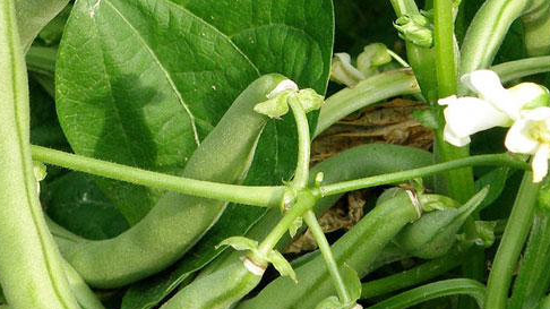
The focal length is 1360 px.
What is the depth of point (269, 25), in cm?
37.1
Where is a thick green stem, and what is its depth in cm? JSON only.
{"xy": [507, 265], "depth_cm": 32.6}
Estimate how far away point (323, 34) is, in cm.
36.2
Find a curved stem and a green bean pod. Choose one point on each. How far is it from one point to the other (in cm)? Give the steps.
Curved stem: at (422, 173), depth ≈ 31.7 cm
Green bean pod: at (174, 206), depth ≈ 34.5 cm
Offset in the image plane ≈ 6.3 cm
Depth offset = 34.5 - 31.7 = 2.8 cm
Total distance = sqrt(offset in the image plane^2 + depth offset^2) = sqrt(6.3^2 + 2.8^2) = 6.9 cm
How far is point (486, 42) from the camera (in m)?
0.346
